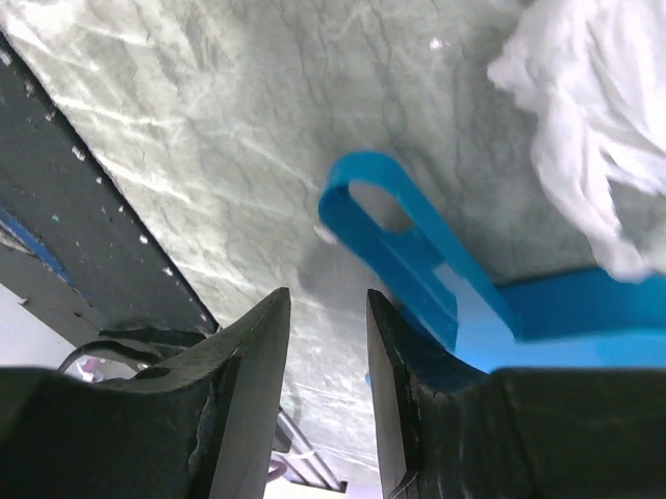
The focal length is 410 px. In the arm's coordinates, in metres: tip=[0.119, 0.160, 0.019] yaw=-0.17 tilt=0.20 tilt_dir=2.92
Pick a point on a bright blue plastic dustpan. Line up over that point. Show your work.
Bright blue plastic dustpan: pixel (577, 319)
Spot straight below the gripper: (331, 277)
Gap right in the picture: about 0.078 m
Gap up in the picture: about 0.020 m, after correcting for the viewing angle (in raw pixels, the point is below the landing spot)
Picture right, in the arm's axes = (cos(yaw), sin(yaw)) = (cos(-0.17), sin(-0.17)) = (0.986, -0.169)
Picture up, in the arm's axes = (-sin(yaw), cos(yaw)) = (0.169, 0.986)
Move = gap right * picture right + gap up * picture up = 0.078 * (0.986, -0.169) + 0.020 * (0.169, 0.986) = (0.080, 0.007) m
Goal = tip + move = (0.119, 0.160) + (0.080, 0.007) = (0.199, 0.167) m
Distance to move = sqrt(0.080^2 + 0.007^2) = 0.080 m
Already lined up (within 0.02 m)? 0.080 >= 0.02, so no
